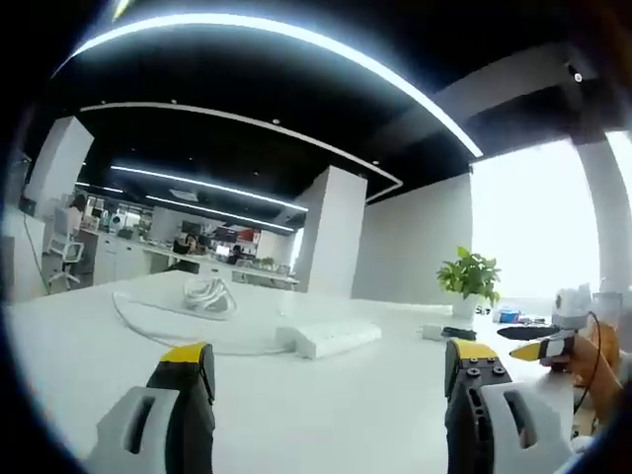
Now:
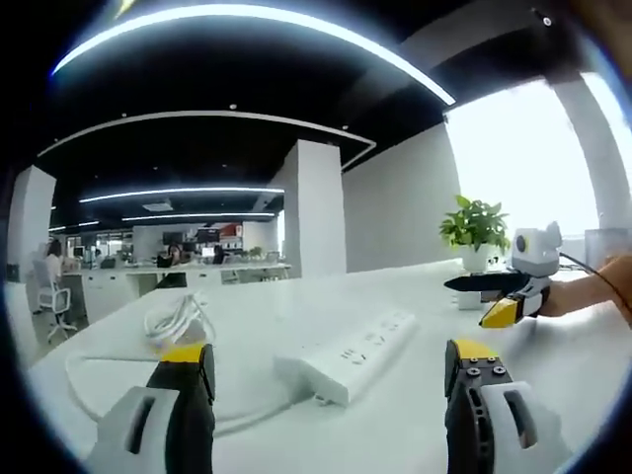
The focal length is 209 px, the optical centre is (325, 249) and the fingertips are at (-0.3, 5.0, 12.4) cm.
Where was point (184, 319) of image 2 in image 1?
[214, 293]
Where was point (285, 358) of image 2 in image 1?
[285, 328]
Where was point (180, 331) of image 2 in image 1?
[211, 300]
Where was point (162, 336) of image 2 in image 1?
[197, 299]
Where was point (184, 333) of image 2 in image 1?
[213, 303]
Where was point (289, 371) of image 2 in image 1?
[286, 336]
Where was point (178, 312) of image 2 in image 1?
[210, 287]
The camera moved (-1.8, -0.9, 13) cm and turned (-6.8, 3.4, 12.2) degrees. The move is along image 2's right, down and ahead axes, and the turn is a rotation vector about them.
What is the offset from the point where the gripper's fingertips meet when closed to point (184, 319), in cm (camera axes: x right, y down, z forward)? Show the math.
Same point in image 1: (214, 293)
Lens distortion: too large to triangulate
Depth by eye ~ 23.5 cm
Right of the camera ~ -20.1 cm
Down from the camera ~ 10.0 cm
Offset = (right, down, depth) - fingertips = (-20.1, 10.0, 23.5) - (-0.3, 5.0, 12.4) = (-19.8, 5.0, 11.1) cm
Between the fingers? no
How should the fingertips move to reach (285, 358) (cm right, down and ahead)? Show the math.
Same point in image 1: (285, 328)
Lens distortion: too large to triangulate
Depth by eye ~ 18.2 cm
Right of the camera ~ -3.9 cm
Down from the camera ~ 10.7 cm
Offset = (right, down, depth) - fingertips = (-3.9, 10.7, 18.2) - (-0.3, 5.0, 12.4) = (-3.6, 5.7, 5.8) cm
Between the fingers? no
